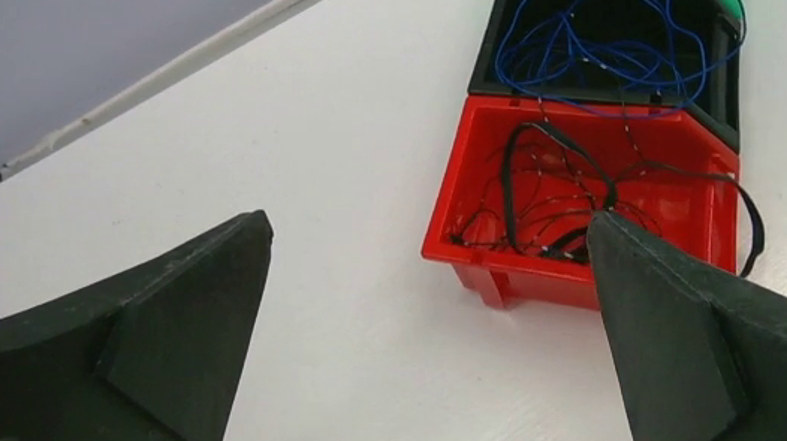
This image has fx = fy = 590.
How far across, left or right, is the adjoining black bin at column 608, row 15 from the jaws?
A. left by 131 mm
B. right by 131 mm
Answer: B
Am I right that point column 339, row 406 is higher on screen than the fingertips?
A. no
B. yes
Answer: A
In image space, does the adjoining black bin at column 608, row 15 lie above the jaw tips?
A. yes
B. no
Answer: A
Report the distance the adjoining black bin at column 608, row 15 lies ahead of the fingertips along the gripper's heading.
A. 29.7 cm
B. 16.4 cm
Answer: A
